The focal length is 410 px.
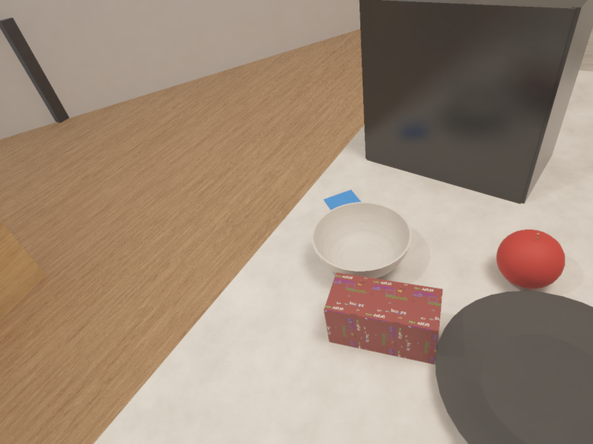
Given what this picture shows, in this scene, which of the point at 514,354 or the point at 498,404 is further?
the point at 514,354

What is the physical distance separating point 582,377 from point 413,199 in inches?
14.62

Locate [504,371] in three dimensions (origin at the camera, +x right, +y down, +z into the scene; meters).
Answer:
(0.247, 0.179, 0.488)

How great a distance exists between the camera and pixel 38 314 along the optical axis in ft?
5.366

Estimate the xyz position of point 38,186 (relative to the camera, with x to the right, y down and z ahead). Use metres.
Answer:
(-1.499, -0.209, 2.381)

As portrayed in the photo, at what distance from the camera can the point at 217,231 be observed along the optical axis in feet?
6.062

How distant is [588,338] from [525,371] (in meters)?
0.091

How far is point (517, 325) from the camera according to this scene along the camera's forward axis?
52.6 cm

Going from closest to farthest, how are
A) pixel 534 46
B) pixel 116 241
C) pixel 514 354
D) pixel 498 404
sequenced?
pixel 498 404
pixel 514 354
pixel 534 46
pixel 116 241

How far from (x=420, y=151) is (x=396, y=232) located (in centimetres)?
20.0

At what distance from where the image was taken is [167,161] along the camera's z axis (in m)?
2.373

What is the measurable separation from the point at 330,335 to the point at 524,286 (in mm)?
269

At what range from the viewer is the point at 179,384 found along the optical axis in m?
0.542

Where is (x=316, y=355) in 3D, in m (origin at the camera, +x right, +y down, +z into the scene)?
(0.026, 0.177, 0.544)

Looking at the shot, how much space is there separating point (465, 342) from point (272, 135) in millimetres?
2047

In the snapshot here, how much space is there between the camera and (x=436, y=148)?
734 mm

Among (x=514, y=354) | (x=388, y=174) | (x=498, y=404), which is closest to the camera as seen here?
(x=498, y=404)

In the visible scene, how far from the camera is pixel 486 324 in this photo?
528 mm

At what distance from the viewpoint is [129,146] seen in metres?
2.576

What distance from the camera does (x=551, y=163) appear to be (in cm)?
76.6

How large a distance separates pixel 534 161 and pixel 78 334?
156.9 cm
